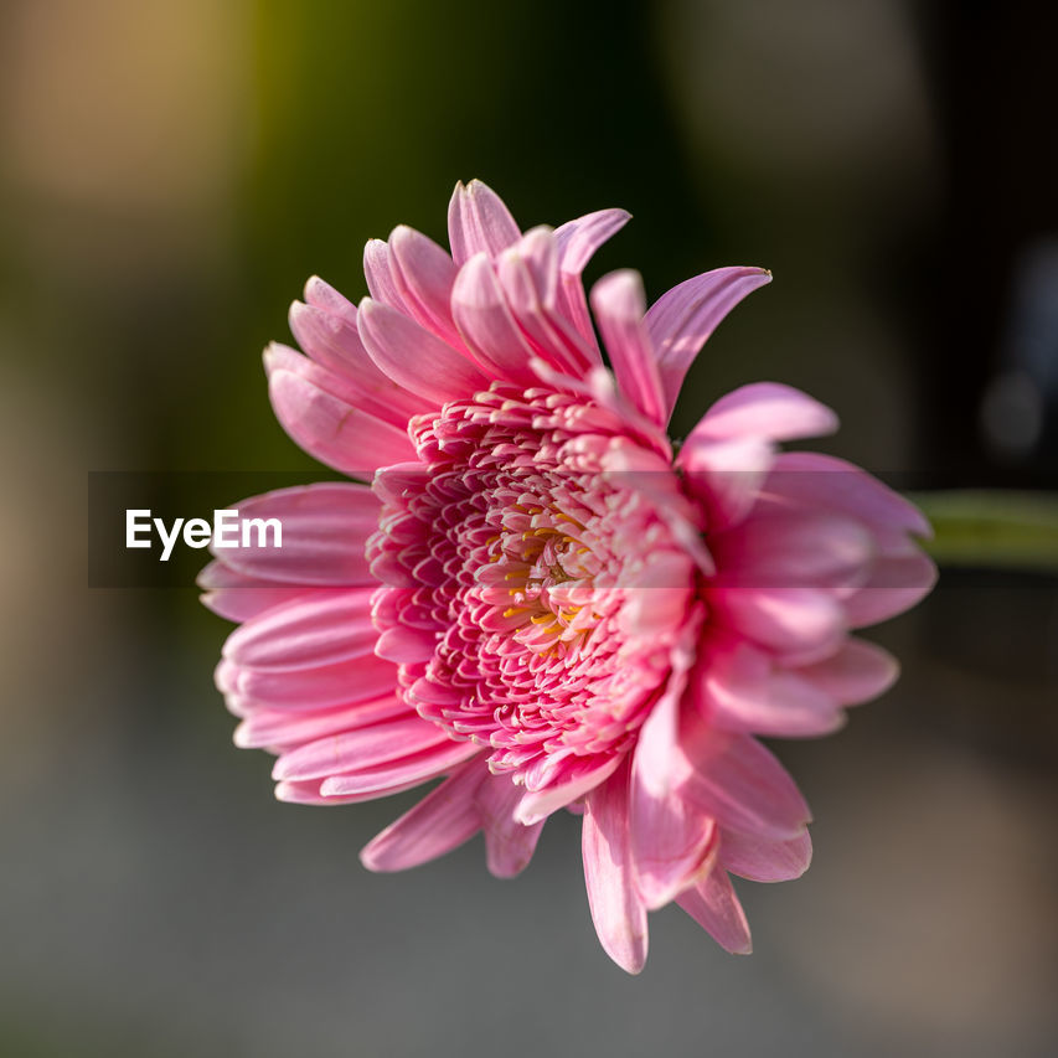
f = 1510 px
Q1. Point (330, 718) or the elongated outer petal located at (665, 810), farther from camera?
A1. point (330, 718)

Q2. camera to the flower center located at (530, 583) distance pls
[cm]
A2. 18.9 centimeters

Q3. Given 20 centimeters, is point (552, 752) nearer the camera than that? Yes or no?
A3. yes

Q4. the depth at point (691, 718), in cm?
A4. 15.5 centimeters

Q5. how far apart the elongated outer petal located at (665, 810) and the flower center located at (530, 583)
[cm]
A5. 4.3 centimeters

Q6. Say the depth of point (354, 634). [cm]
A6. 18.6 centimeters

